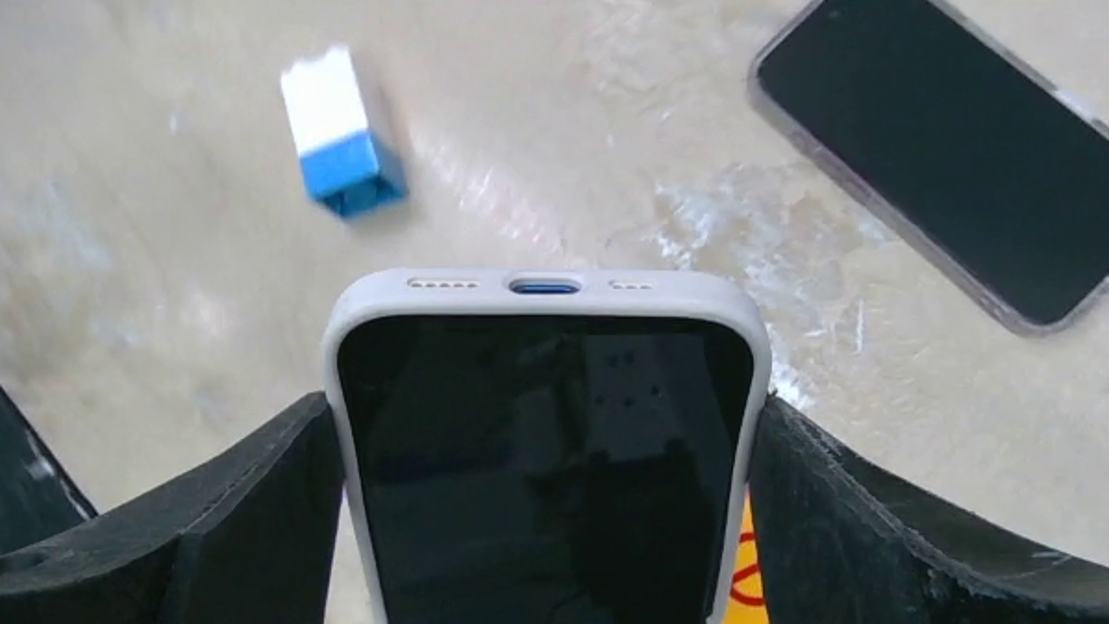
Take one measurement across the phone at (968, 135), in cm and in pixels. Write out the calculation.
True size ~ 7.8 cm
Edges: (892, 226), (1027, 66)
Apparent size = sqrt((1027 - 892)**2 + (226 - 66)**2) = 209 px
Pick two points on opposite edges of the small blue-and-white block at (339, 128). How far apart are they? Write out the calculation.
True size ~ 6.4 cm
Edges: (320, 58), (363, 212)
Apparent size = sqrt((363 - 320)**2 + (212 - 58)**2) = 160 px
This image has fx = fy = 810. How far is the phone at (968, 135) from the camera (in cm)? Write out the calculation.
Depth = focal length * true size / apparent size = 810 * 7.8 / 209 = 30.2 cm
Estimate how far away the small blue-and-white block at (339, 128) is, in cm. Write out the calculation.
Depth = focal length * true size / apparent size = 810 * 6.4 / 160 = 32.4 cm
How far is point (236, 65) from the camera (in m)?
0.374
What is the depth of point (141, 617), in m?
0.071
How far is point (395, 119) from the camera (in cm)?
35.3
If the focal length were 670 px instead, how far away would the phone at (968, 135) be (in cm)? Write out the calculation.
Depth = focal length * true size / apparent size = 670 * 7.8 / 209 = 25.0 cm
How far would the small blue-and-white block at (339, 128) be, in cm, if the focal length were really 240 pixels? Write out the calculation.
Depth = focal length * true size / apparent size = 240 * 6.4 / 160 = 9.6 cm
